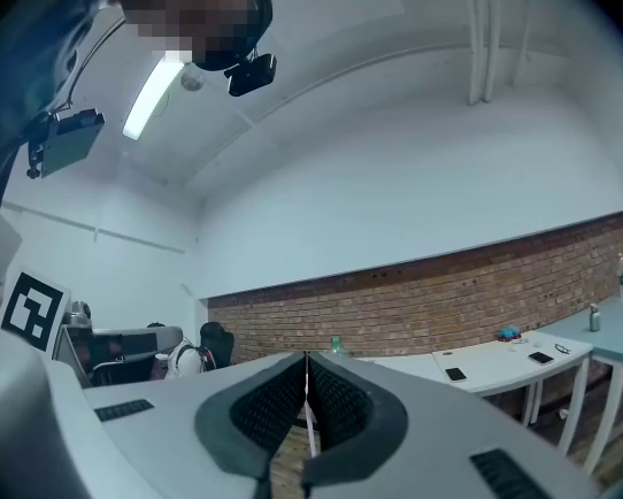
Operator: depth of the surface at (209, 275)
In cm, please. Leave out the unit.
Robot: 212
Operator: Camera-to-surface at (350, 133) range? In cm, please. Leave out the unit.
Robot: 161
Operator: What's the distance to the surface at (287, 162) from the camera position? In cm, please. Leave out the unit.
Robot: 192
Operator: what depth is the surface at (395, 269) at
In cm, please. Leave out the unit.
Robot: 124
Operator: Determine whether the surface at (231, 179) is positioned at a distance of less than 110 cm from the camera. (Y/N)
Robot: N.
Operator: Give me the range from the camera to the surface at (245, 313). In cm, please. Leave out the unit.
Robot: 185
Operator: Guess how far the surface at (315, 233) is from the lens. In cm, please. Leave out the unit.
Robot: 149
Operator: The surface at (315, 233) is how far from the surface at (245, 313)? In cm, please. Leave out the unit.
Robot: 124
